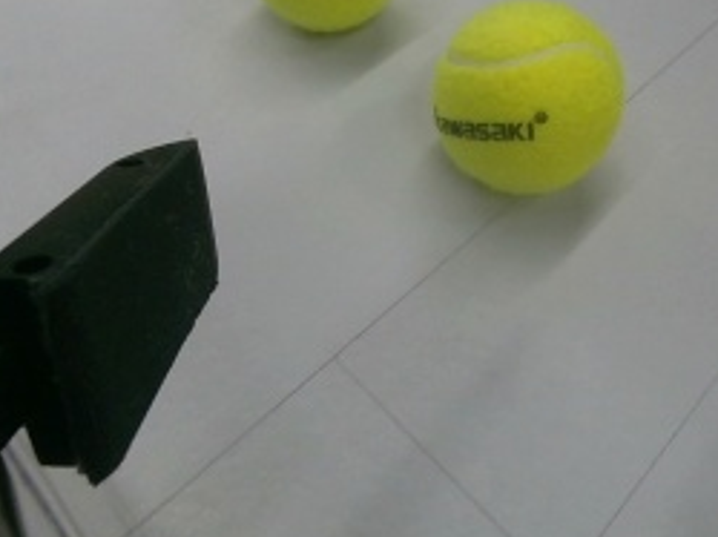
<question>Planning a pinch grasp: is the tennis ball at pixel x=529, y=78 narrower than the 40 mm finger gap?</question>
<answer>no</answer>
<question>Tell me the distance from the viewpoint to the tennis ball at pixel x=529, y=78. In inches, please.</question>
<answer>7 in</answer>
